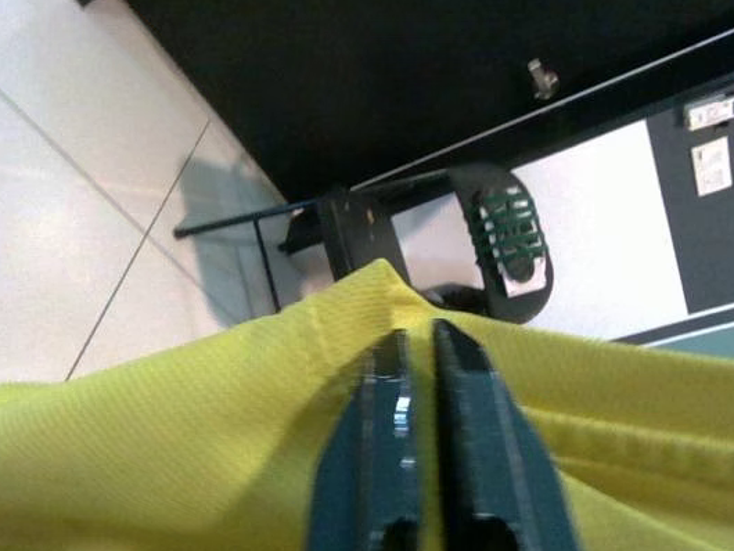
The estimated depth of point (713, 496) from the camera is 3.8 inches.
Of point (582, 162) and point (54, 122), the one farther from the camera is point (582, 162).
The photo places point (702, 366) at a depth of 3.9 inches.
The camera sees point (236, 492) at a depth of 4.0 inches.
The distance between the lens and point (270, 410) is 4.1 inches.
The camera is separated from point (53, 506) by 4.3 inches.
